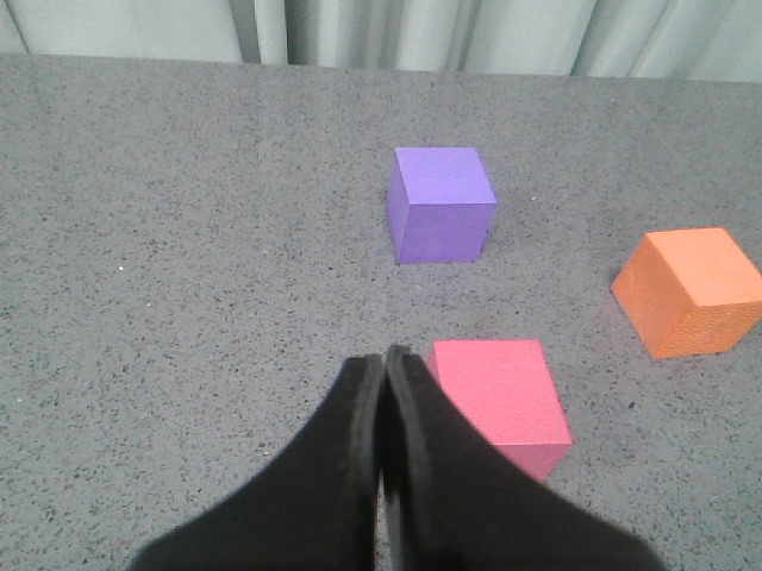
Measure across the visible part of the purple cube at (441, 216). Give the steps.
True size ~ 8.2 cm
Edge pixels: (441, 148), (441, 261)
Apparent size = 261 - 148 = 113 px
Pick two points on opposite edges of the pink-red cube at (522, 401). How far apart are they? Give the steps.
True size ~ 7.2 cm
Edge pixels: (464, 340), (567, 448)
Apparent size = sqrt((567 - 464)**2 + (448 - 340)**2) = 149 px
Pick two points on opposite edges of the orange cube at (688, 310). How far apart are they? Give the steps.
True size ~ 8.3 cm
Edge pixels: (681, 230), (693, 354)
Apparent size = sqrt((693 - 681)**2 + (354 - 230)**2) = 125 px
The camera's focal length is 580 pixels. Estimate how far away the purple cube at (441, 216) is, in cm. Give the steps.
Distance = focal length * true size / apparent size = 580 * 8.2 / 113 = 42.1 cm
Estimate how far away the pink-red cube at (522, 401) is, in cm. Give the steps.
Distance = focal length * true size / apparent size = 580 * 7.2 / 149 = 28.0 cm
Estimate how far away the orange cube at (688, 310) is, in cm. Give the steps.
Distance = focal length * true size / apparent size = 580 * 8.3 / 125 = 38.5 cm
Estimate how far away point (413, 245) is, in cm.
41.4
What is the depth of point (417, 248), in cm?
41.5
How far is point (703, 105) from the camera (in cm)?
62.6
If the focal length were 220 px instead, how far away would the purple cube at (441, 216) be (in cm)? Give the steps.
Distance = focal length * true size / apparent size = 220 * 8.2 / 113 = 16.0 cm
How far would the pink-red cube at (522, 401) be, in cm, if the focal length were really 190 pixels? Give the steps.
Distance = focal length * true size / apparent size = 190 * 7.2 / 149 = 9.2 cm
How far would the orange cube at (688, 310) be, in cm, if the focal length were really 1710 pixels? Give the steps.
Distance = focal length * true size / apparent size = 1710 * 8.3 / 125 = 113.5 cm
